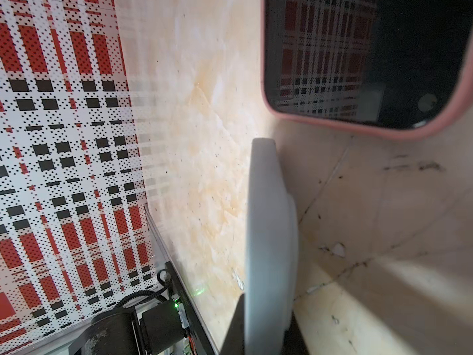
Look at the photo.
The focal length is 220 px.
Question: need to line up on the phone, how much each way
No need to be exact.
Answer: Right: 3 centimetres and up: 9 centimetres.

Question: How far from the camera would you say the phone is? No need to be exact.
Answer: 6 centimetres.

